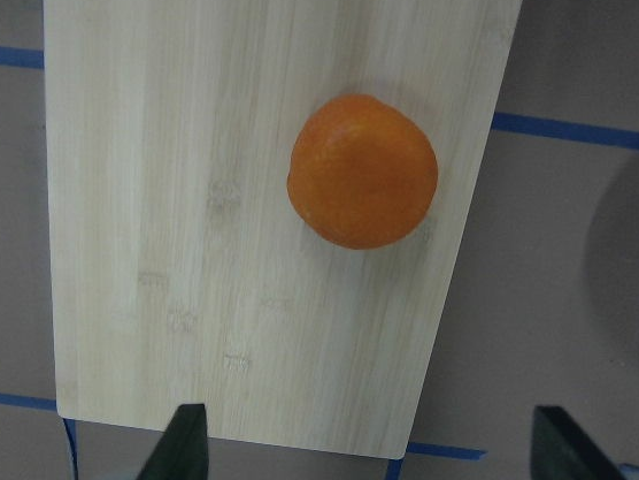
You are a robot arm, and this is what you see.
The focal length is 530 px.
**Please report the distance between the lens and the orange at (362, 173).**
Around 23.6 cm.

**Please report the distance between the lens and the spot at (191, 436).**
Around 12.8 cm.

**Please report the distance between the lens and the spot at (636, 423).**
Around 37.7 cm.

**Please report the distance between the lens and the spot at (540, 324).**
Around 34.7 cm.

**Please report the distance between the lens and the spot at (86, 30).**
Around 27.4 cm.

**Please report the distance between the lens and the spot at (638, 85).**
Around 29.0 cm.

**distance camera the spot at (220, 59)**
Around 27.9 cm.

